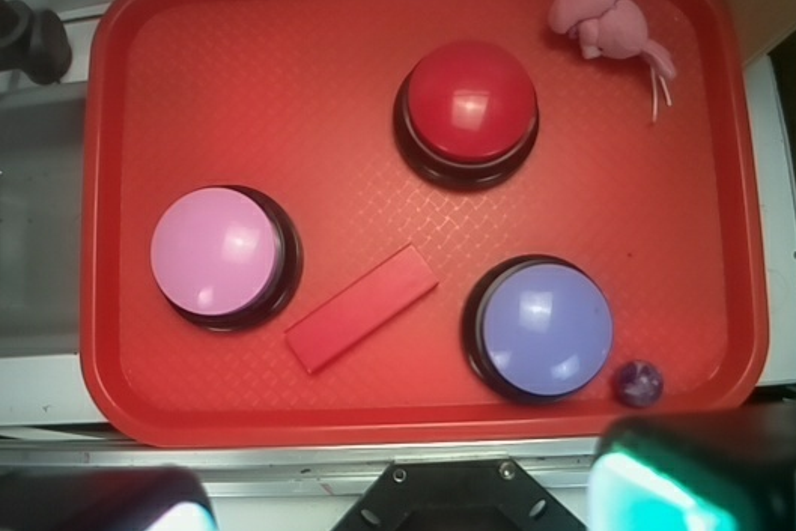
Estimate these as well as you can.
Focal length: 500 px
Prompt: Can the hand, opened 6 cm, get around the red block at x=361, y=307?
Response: Yes

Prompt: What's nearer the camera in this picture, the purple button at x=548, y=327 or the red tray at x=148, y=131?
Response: That's the purple button.

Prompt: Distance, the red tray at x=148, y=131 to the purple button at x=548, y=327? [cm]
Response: They're about 27.7 cm apart.

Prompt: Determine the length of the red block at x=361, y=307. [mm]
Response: 93 mm.

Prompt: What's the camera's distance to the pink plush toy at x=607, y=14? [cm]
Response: Approximately 29.1 cm.

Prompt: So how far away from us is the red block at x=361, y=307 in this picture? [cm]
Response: 29.1 cm or so.

